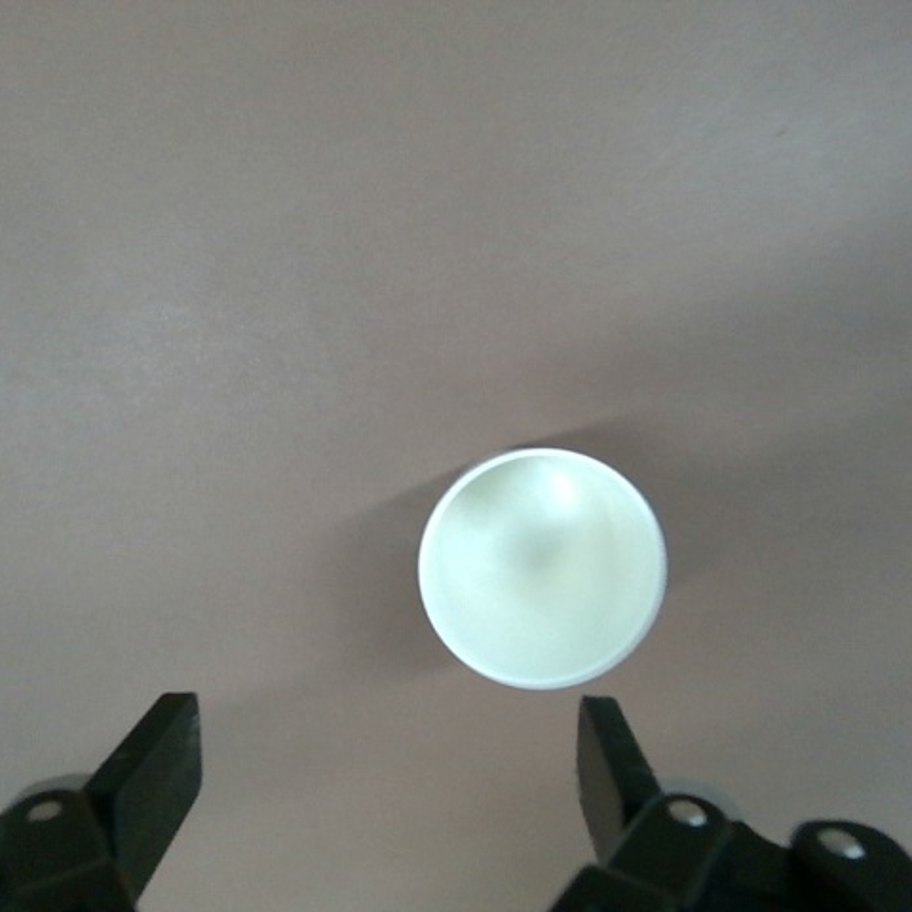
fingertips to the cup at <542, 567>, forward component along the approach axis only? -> I'd say 152 mm.
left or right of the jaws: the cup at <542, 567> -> The answer is right.
